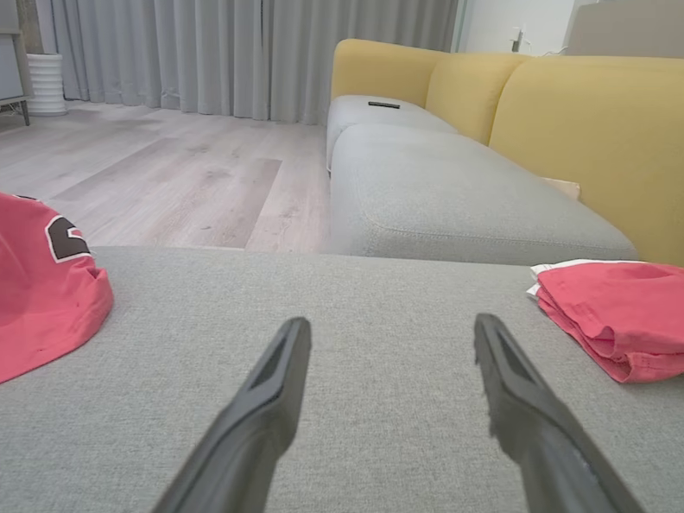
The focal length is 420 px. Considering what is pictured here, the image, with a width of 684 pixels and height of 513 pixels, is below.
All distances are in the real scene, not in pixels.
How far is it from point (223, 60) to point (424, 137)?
2737 millimetres

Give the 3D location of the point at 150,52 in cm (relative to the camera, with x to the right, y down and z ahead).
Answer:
(-147.2, -158.0, 354.4)

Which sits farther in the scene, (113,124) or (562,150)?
(113,124)

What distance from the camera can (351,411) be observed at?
0.854 feet

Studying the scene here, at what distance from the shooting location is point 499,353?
8.6cm

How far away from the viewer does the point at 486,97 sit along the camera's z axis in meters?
1.73

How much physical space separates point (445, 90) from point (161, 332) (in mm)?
2389

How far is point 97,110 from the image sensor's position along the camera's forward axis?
3.31 m

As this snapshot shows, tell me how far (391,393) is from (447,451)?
0.05 metres

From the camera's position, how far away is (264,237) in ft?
4.83

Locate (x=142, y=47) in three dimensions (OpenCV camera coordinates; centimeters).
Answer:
(-152.1, -160.2, 352.2)

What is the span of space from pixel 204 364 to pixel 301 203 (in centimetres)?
155.5

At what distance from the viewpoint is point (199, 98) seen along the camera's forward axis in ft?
12.08

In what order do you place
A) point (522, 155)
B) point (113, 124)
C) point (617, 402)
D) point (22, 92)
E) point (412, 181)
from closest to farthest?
point (617, 402)
point (412, 181)
point (522, 155)
point (22, 92)
point (113, 124)

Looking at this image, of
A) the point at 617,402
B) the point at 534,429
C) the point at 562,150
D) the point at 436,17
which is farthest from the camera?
the point at 436,17

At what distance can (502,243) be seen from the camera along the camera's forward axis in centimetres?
71.1

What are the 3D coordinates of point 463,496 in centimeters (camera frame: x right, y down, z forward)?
(6.5, 12.9, 21.1)

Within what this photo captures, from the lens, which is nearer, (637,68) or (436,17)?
(637,68)

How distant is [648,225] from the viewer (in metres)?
0.78

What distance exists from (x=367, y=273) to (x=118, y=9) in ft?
12.73

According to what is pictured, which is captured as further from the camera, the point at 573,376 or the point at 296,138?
the point at 296,138

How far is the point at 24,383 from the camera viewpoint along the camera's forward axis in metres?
0.28

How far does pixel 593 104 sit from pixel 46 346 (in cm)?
119.1
